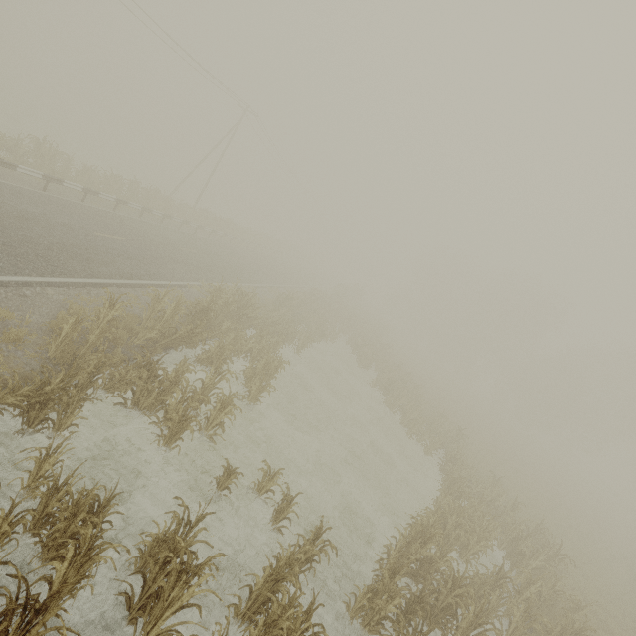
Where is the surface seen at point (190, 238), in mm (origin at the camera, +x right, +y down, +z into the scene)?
(-9732, -6096, 24234)

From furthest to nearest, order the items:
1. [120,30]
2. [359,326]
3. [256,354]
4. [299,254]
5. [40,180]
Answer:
[120,30] > [299,254] > [359,326] > [40,180] > [256,354]

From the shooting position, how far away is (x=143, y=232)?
18703 mm

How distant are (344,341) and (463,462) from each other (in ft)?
47.4

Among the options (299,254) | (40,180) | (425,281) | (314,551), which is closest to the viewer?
(314,551)

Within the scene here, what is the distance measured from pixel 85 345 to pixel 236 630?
23.6 feet

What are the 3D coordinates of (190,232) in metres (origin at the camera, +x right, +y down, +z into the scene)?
(-10.75, -7.24, 26.77)

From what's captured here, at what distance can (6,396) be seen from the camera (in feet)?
19.5

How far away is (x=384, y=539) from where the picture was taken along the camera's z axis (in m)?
10.5

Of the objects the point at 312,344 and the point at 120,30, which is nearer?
the point at 312,344

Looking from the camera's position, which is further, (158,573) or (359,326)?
(359,326)

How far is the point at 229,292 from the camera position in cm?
1622

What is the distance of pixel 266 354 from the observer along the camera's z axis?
14000 mm

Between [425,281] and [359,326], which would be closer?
[359,326]

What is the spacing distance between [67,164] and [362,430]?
24.8 m

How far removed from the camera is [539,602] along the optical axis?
35.5 ft

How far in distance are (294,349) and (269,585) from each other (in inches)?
536

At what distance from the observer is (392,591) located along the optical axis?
6848 mm
